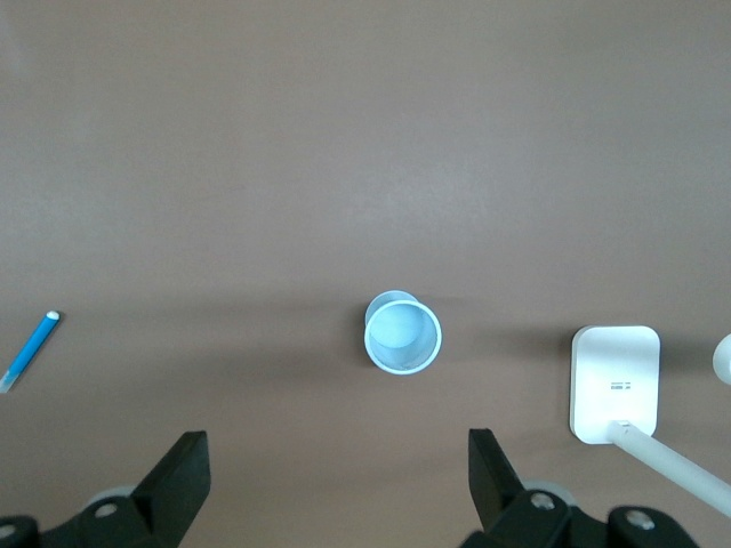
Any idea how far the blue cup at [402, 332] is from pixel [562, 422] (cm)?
about 27.0 cm
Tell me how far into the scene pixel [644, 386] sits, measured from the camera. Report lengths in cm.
about 60.3 cm
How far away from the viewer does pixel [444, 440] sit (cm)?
about 62.8 cm
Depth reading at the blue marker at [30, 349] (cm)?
about 59.1 cm
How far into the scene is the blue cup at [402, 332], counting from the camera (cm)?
about 59.6 cm
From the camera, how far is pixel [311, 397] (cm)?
about 61.7 cm
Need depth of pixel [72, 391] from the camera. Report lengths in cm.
about 60.8 cm
